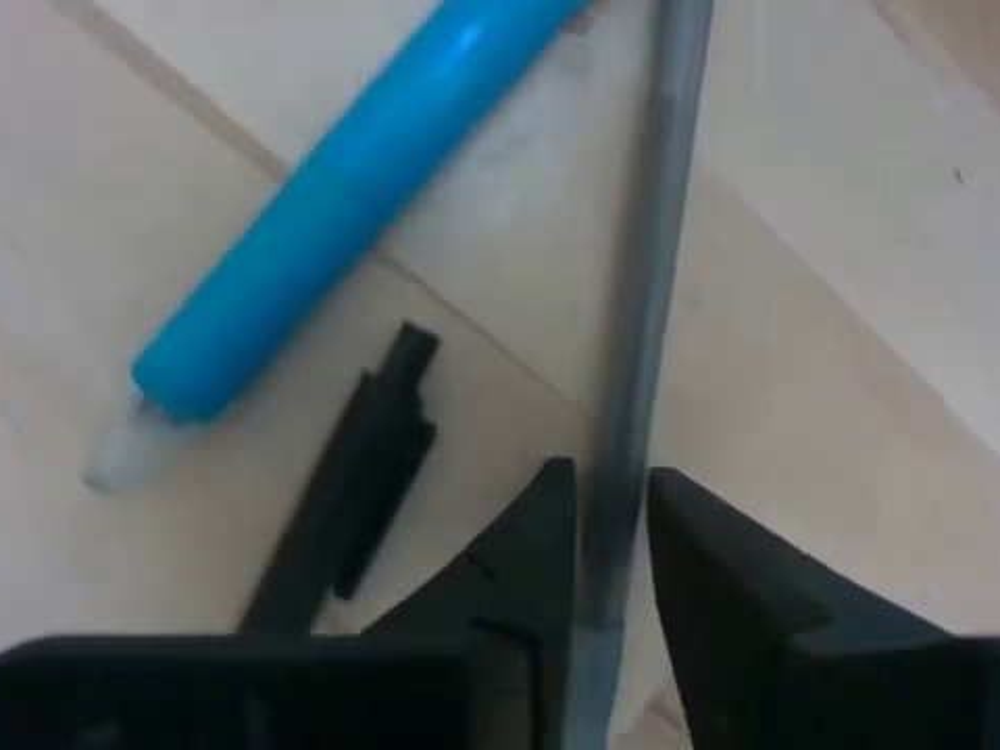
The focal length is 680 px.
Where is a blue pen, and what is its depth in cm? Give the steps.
Pixel: (463, 61)
Edges: (279, 189), (357, 258)
Size in pixels = sqrt((357 - 279)**2 + (258 - 189)**2) = 104 px
Actual size ~ 1.2 cm
Distance = focal length * actual size / size in pixels = 680 * 1.2 / 104 = 7.8 cm
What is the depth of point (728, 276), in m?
0.10
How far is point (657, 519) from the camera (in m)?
0.10
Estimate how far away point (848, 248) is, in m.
0.10
